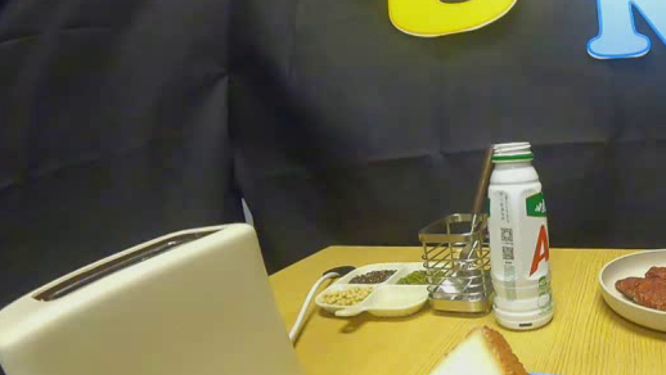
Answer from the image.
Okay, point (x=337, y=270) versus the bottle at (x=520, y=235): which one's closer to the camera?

The bottle at (x=520, y=235) is nearer the lens.

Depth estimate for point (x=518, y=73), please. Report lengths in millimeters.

The depth is 675 mm.

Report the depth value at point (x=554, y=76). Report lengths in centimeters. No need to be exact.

Point (x=554, y=76) sits about 64 cm away.

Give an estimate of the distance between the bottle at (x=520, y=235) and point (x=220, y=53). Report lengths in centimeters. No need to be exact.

~96 cm

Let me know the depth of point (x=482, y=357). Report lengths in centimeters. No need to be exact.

14 cm.

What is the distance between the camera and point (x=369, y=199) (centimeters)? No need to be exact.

86 cm.

